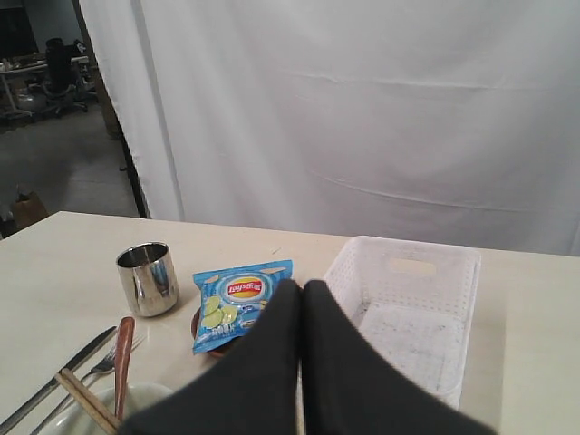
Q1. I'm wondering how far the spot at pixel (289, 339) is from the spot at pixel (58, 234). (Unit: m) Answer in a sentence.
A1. It's about 0.929 m.

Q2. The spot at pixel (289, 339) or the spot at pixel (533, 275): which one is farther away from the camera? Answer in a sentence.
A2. I think the spot at pixel (533, 275).

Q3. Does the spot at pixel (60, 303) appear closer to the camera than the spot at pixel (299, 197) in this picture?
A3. Yes

